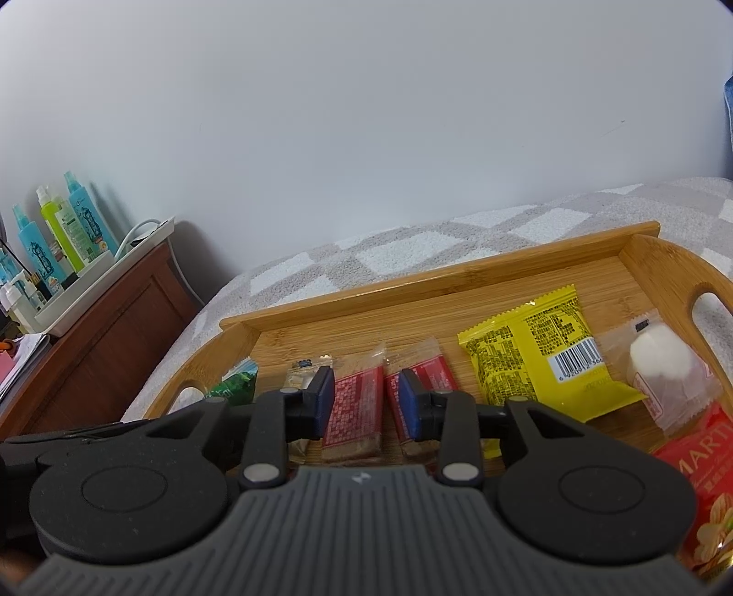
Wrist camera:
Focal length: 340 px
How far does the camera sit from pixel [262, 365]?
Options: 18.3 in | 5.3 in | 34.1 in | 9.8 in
9.8 in

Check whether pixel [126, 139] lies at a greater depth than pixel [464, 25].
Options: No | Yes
Yes

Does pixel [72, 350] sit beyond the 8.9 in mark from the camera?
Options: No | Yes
Yes

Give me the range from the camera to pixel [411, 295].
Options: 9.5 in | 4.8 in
9.5 in

